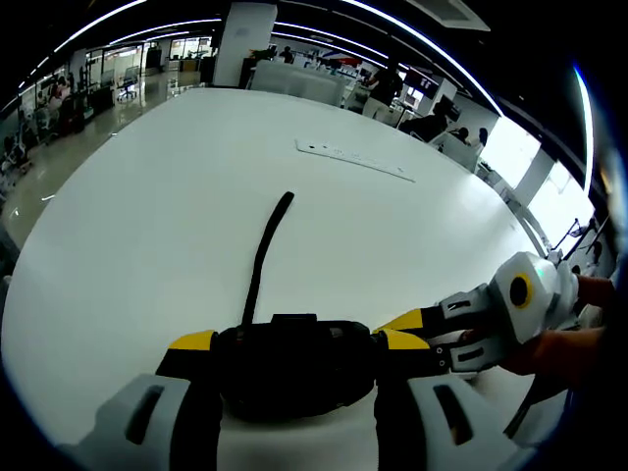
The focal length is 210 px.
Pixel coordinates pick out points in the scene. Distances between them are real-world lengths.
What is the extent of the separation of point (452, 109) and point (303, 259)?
4482 mm

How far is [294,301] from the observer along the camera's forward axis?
177 millimetres

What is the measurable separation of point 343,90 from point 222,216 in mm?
951

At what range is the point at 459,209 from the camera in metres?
0.466

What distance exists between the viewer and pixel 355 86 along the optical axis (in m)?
2.539

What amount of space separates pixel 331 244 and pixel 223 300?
0.131 meters

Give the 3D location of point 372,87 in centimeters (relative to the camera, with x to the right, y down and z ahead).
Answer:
(91.5, -214.5, 223.9)

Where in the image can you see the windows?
[510,147]

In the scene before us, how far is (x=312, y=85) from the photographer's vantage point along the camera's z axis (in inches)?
30.71

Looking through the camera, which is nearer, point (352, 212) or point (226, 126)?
point (352, 212)

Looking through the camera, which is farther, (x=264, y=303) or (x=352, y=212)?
(x=352, y=212)

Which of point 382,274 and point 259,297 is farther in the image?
point 382,274

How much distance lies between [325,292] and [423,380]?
0.450 feet

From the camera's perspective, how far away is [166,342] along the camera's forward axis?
0.119 meters

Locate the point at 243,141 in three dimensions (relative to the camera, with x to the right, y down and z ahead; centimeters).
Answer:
(-12.0, -18.5, 34.7)

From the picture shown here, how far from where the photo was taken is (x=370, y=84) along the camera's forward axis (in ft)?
7.365

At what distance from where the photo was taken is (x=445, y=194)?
1.625 feet

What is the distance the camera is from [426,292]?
0.738 feet
